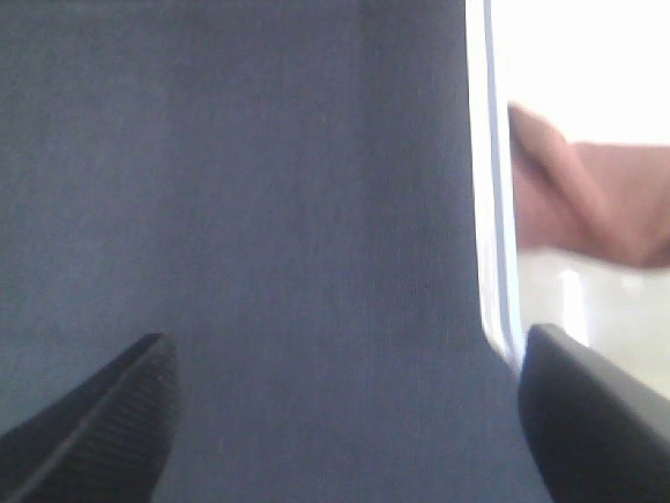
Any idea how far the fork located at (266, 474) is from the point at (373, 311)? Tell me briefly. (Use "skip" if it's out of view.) skip
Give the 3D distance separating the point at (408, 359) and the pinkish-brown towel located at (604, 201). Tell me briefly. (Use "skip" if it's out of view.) My estimate is 18.5 cm.
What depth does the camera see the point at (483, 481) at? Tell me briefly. I'd estimate 41.6 cm.
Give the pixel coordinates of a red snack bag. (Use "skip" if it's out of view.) skip
